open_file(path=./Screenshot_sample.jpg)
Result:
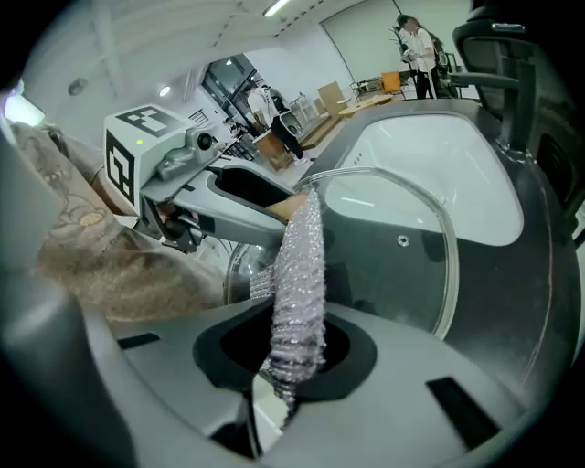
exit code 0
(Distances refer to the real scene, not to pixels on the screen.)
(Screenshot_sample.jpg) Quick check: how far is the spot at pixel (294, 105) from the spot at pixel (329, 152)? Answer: 4.08 meters
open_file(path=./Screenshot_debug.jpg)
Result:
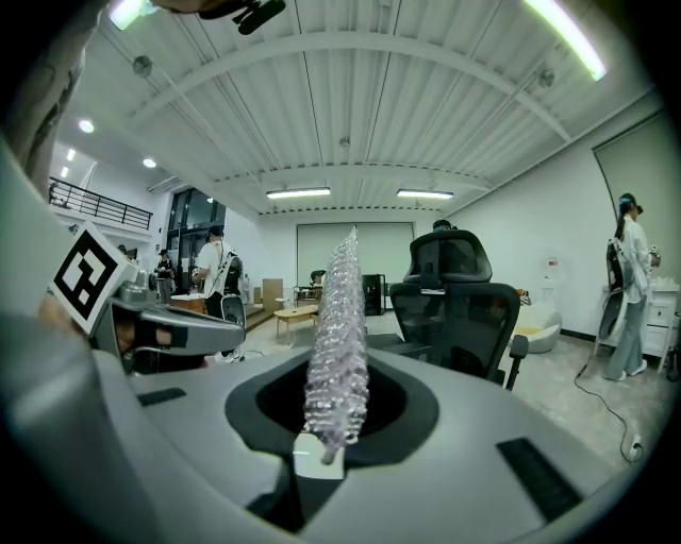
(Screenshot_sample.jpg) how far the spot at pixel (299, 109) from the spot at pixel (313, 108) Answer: 0.53 meters
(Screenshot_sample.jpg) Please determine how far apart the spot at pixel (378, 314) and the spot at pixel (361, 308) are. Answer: 0.02 meters
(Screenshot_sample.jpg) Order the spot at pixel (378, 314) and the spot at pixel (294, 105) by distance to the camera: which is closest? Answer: the spot at pixel (378, 314)
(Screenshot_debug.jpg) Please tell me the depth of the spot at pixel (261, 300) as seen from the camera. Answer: 4.23 meters
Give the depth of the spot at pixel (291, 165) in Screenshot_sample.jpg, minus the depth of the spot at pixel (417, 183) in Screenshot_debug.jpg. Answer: -0.39 meters
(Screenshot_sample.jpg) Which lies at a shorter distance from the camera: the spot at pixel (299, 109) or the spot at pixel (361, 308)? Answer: the spot at pixel (361, 308)
